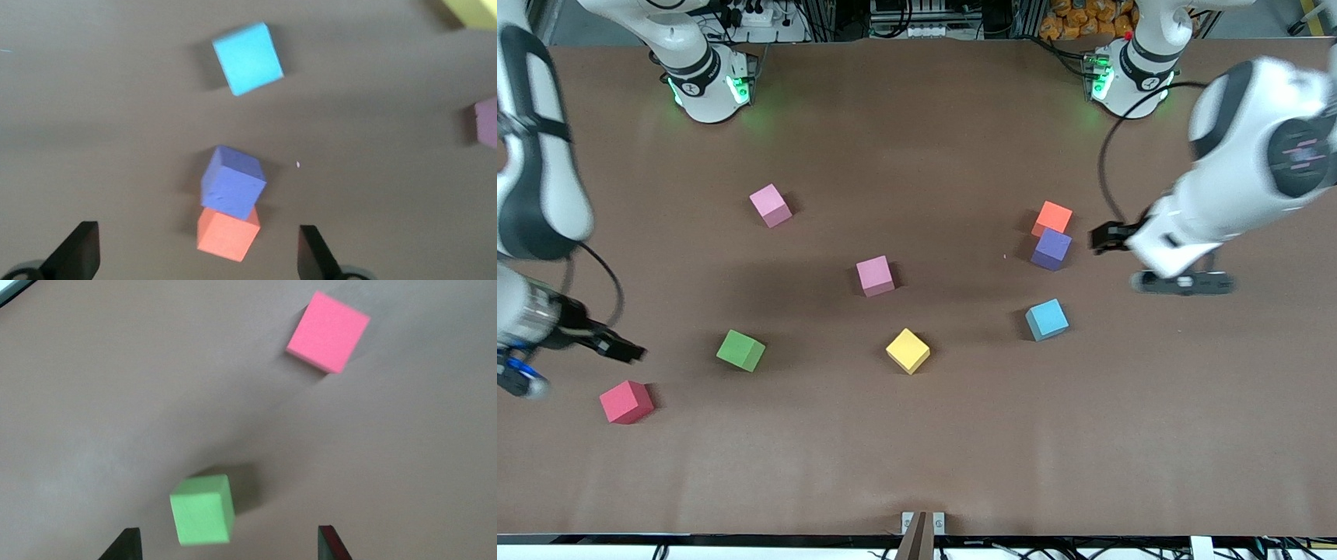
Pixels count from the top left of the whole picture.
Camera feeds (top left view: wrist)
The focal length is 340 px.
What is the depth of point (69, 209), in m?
0.472
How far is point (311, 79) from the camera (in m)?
0.439
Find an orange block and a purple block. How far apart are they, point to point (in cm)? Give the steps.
Orange block: at (228, 232), depth ≈ 43.2 cm
Purple block: at (234, 181), depth ≈ 40.8 cm
Gap across the image ≈ 7.0 cm
Depth gap = 43.2 - 40.8 = 2.4 cm
Total distance = √(gap across the image² + depth gap²) = √(7.0² + 2.4²) = 7.4 cm
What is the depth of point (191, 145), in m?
0.456
